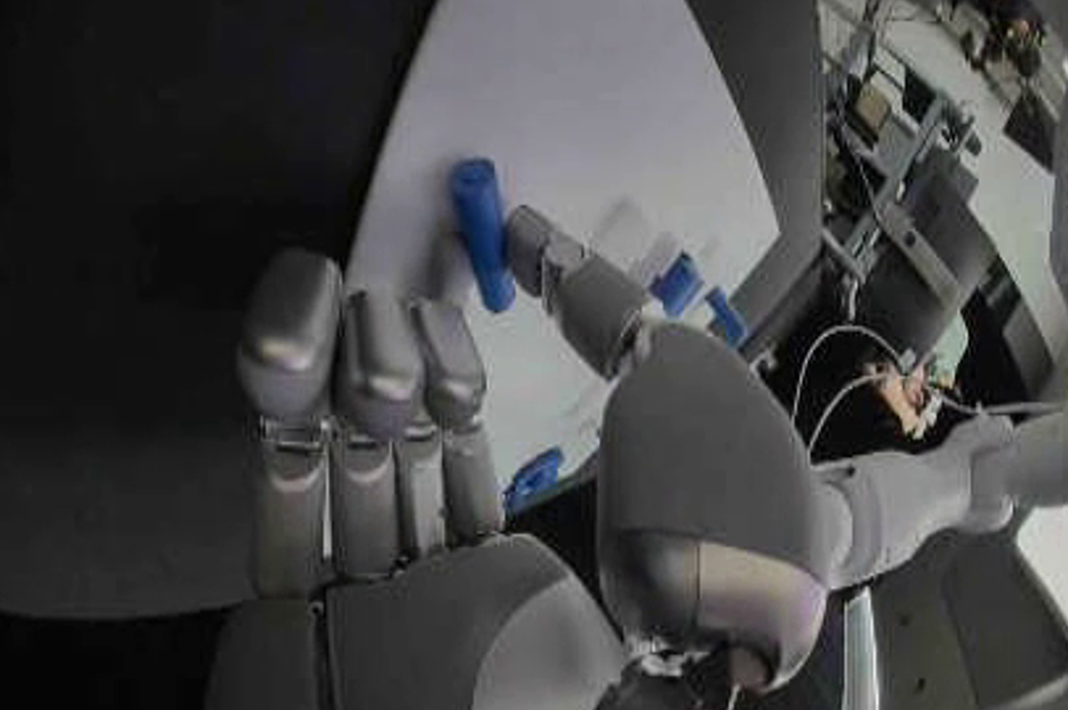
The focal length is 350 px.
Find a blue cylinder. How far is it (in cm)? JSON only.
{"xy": [474, 185], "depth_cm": 10.4}
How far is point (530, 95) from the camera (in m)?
0.104
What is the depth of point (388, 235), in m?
0.114
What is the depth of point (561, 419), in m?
0.305
